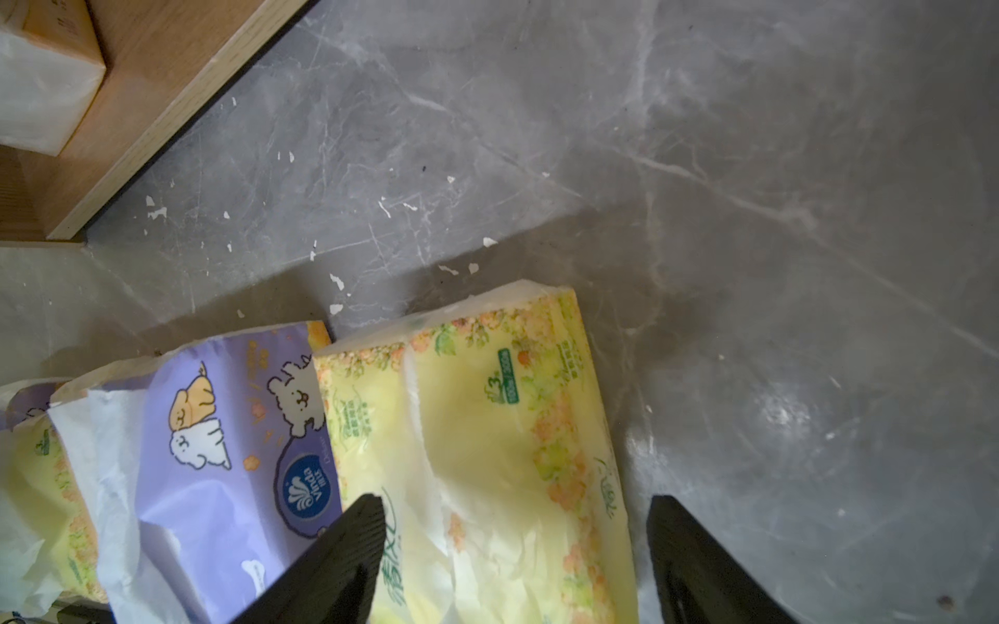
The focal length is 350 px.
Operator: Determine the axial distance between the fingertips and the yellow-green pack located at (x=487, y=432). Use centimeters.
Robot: 1.1 cm.
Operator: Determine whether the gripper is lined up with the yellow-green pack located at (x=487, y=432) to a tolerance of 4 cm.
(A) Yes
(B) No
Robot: (A) Yes
